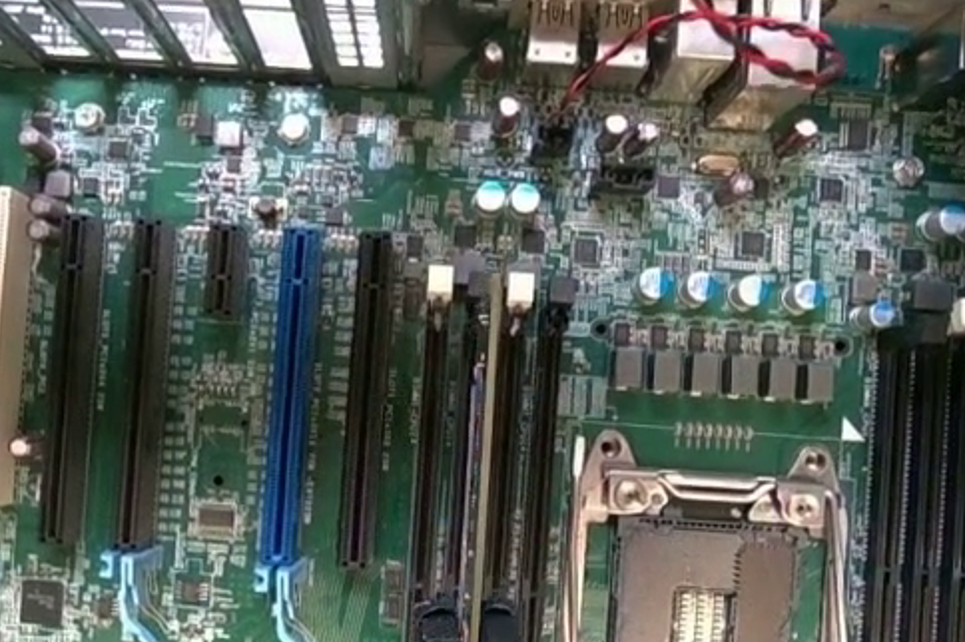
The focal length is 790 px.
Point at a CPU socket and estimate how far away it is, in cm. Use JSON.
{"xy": [702, 601], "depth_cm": 21.2}
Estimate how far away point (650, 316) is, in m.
0.21
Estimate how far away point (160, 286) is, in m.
0.21
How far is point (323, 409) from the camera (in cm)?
21.7
